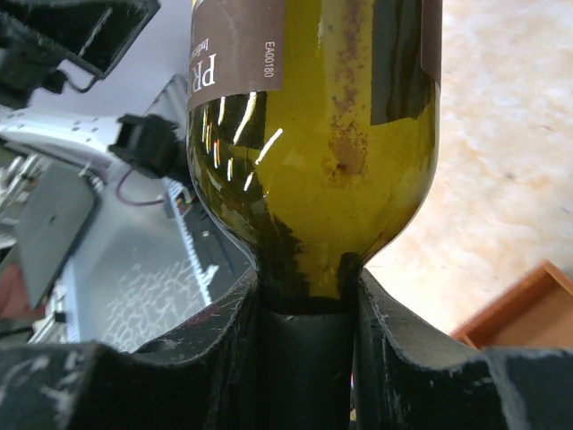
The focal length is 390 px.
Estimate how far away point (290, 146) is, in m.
0.095
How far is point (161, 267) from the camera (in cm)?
67.5
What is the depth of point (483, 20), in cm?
44.6
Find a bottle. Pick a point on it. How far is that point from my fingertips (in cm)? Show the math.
Where the fingertips would meet: pixel (310, 271), depth: about 14.9 cm
Bottle: pixel (313, 75), depth: about 9.3 cm
Forward = object depth - fingertip depth = 9.3 - 14.9 = -5.6 cm
Right of the fingertips: about 0.2 cm
Down from the fingertips: about -5.5 cm
Distance = sqrt(forward^2 + right^2 + down^2) = sqrt((-5.6)^2 + 0.2^2 + (-5.5)^2) = 7.9 cm
